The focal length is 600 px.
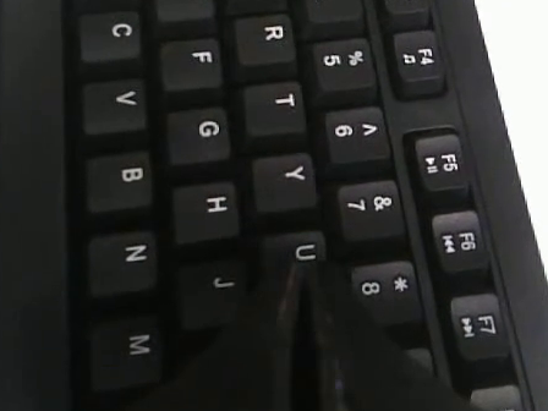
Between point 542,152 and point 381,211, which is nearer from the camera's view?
point 381,211

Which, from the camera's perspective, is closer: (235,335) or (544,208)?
(235,335)

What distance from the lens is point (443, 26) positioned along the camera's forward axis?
0.153 meters

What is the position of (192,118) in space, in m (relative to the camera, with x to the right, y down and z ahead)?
(-0.019, -0.021, 0.144)

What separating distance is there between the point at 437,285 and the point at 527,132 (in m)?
0.055

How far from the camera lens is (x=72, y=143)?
0.142 m

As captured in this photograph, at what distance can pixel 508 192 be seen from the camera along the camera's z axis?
0.142 meters

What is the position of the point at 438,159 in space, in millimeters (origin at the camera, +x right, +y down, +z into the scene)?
(39, -11, 141)

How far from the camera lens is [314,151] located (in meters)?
0.144

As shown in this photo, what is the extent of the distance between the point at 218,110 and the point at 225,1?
31 millimetres

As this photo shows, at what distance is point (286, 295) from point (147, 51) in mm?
79

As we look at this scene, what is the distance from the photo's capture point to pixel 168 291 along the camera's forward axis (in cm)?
13.4

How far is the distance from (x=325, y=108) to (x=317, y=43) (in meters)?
0.017

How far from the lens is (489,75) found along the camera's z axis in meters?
0.150

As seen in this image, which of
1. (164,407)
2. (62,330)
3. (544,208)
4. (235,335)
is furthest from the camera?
(544,208)

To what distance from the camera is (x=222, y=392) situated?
0.071m

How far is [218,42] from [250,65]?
0.034ft

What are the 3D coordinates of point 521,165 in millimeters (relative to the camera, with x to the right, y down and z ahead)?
(65, -11, 158)

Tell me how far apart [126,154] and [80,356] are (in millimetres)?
45

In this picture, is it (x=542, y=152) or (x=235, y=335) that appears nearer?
(x=235, y=335)

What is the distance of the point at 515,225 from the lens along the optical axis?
0.141 metres

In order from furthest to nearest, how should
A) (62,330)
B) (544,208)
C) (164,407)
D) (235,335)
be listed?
(544,208)
(62,330)
(235,335)
(164,407)

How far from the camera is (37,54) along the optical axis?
0.147 metres
